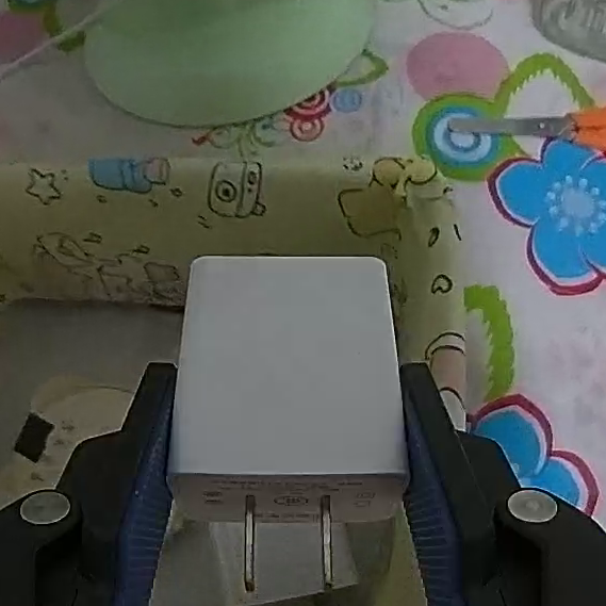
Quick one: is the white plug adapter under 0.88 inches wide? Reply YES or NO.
NO

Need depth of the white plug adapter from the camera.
About 4.0 inches

